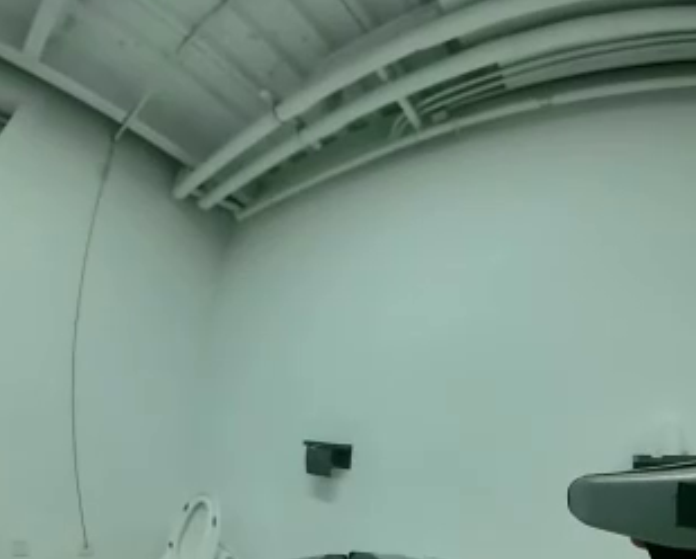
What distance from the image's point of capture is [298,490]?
4.190ft

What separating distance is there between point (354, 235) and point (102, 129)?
1.794 metres

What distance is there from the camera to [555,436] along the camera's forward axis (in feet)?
2.857

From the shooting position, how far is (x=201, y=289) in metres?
2.247

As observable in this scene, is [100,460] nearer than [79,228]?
Yes

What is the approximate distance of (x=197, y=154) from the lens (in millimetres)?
2319

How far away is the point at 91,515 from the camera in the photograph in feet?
4.012

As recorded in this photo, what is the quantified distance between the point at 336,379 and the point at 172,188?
5.973 ft

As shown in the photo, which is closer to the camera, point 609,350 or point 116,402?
point 609,350

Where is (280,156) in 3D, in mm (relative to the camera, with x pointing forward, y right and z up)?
(1985, -379, 712)

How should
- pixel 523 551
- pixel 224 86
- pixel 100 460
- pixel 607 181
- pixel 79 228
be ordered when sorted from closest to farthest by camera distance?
1. pixel 523 551
2. pixel 607 181
3. pixel 100 460
4. pixel 79 228
5. pixel 224 86

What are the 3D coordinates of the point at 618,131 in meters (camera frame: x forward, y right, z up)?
(1.235, 1.104, 0.690)

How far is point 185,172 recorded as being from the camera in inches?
90.27

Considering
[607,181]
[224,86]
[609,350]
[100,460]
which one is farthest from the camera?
[224,86]

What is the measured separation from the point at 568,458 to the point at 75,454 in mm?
2163

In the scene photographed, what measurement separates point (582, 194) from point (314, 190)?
58.68 inches

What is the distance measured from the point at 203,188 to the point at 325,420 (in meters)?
1.852

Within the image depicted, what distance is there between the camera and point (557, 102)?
4.589 ft

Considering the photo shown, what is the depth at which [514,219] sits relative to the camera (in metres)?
1.319

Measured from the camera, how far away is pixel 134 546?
4.269 feet

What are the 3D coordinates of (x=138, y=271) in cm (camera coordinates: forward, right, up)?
(193.2, -126.2, 10.2)

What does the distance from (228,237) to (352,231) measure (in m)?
1.186
